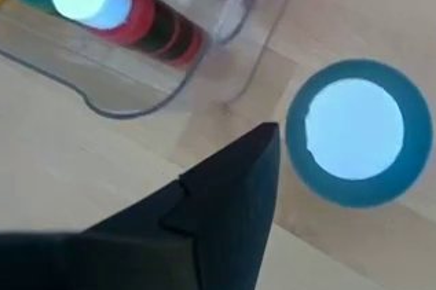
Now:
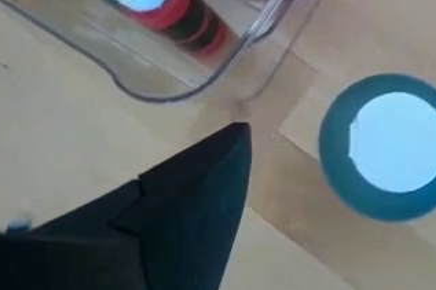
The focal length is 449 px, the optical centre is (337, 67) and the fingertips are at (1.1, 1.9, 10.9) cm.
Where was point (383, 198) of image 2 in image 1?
[348, 186]
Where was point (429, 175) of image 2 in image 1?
[389, 158]
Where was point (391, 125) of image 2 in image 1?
[344, 113]
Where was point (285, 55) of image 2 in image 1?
[262, 52]
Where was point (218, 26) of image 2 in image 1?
[192, 33]
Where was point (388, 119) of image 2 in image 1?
[341, 107]
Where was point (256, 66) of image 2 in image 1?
[236, 67]
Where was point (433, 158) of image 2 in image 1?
[390, 141]
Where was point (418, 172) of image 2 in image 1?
[377, 156]
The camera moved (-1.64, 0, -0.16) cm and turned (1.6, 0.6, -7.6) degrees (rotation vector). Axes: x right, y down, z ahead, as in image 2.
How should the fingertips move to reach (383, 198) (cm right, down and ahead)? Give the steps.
In image 1: (348, 186)
Lens distortion: small
Corrected for the turn = (348, 186) rotated by (-1.6, -0.6, 7.6) degrees = (327, 200)
Parallax in x = 327 − 383 = -56 px
Pixels from centre = 327 − 337 = -10 px
Depth = (focal length × move right − pixels from centre × move ahead) / parallax = (449 × (-1.64) − (-10) × (-0.16)) / (-56) = (-736.36 − 1.6) / (-56) = -737.96 / (-56) = 13.2 cm
Right of the camera = (x − centre x) × depth / focal length = (383 − 337) × 13.2 / 449 = 1.4 cm
Down from the camera = (y − centre y) × depth / focal length = (198 − 67) × 13.2 / 449 = 3.9 cm
From the fingertips = (right, down, depth) − fingertips = (1.4, 3.9, 13.2) − (1.1, 1.9, 10.9) = (0.3, 2.0, 2.3) cm
Would the fingertips close on that exact spot? no
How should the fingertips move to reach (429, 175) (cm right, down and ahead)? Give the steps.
In image 1: (389, 158)
Lens distortion: small
Corrected for the turn = (389, 158) rotated by (-1.6, -0.6, 7.6) degrees = (371, 177)
Parallax in x = 371 − 429 = -58 px
Pixels from centre = 371 − 337 = 34 px
Depth = (focal length × move right − pixels from centre × move ahead) / parallax = (449 × (-1.64) − 34 × (-0.16)) / (-58) = (-736.36 − (-5.44)) / (-58) = -730.92 / (-58) = 12.6 cm
Right of the camera = (x − centre x) × depth / focal length = (429 − 337) × 12.6 / 449 = 2.6 cm
Down from the camera = (y − centre y) × depth / focal length = (175 − 67) × 12.6 / 449 = 3.0 cm
From the fingertips = (right, down, depth) − fingertips = (2.6, 3.0, 12.6) − (1.1, 1.9, 10.9) = (1.5, 1.1, 1.7) cm
Would the fingertips close on that exact spot? maybe
